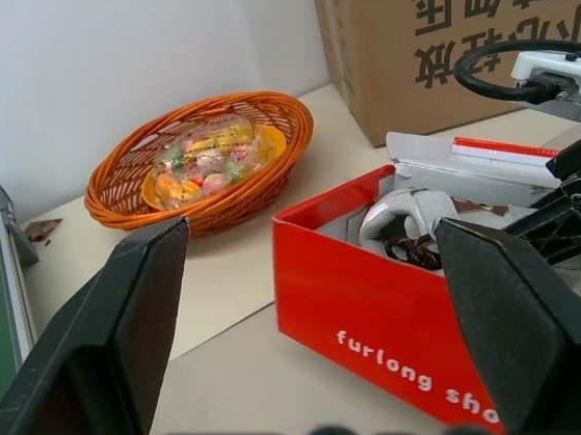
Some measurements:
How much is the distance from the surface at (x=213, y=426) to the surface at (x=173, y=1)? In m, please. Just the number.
0.527
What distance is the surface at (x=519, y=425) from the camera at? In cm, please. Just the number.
7.1
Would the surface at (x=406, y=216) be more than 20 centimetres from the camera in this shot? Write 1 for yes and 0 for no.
1
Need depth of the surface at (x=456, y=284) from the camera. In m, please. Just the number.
0.096
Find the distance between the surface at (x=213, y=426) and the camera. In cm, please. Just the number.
27.7
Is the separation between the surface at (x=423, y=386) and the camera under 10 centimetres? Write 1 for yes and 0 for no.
0
